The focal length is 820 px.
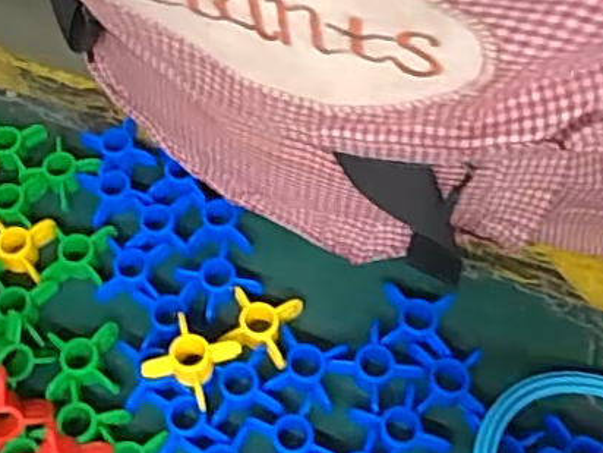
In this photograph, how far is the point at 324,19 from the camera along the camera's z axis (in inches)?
9.24

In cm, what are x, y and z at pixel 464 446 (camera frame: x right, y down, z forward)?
(8.8, 11.9, 46.6)

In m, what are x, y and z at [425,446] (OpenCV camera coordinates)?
(0.065, 0.118, 0.459)

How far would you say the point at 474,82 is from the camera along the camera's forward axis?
0.812 feet

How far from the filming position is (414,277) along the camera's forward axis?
0.507 m

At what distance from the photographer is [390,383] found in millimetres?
486

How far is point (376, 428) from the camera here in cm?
46.1

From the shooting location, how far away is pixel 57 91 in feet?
1.896

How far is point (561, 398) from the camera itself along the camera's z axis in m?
0.490

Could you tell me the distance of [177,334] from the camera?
47.7 cm

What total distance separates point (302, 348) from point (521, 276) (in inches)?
5.81

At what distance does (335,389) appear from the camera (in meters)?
0.493

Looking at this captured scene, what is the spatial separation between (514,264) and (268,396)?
0.176m

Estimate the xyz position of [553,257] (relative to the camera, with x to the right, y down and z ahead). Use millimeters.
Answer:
(156, 18, 531)

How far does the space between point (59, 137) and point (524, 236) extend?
314 mm
